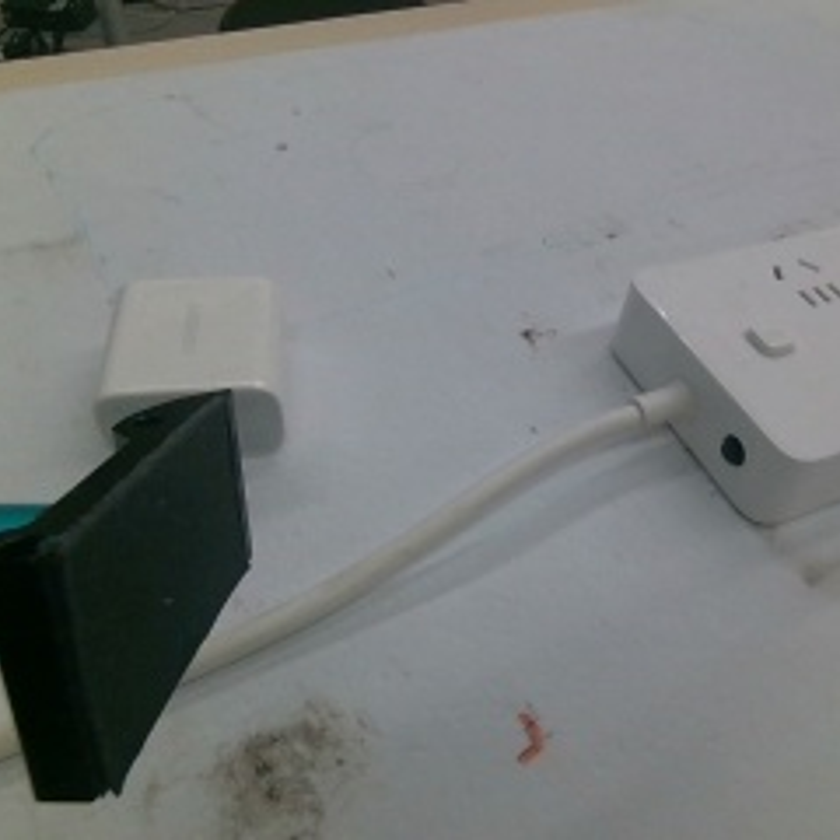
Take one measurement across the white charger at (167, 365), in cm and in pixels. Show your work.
True size ~ 4.5 cm
Edge pixels: (106, 365), (281, 365)
Size in the image = 281 - 106 = 175 px
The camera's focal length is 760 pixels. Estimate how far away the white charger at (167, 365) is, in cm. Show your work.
Depth = focal length * true size / size in the image = 760 * 4.5 / 175 = 19.5 cm
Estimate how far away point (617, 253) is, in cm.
30.5
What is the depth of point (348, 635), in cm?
18.4
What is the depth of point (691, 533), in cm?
21.5
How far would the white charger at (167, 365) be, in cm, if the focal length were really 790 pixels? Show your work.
Depth = focal length * true size / size in the image = 790 * 4.5 / 175 = 20.3 cm
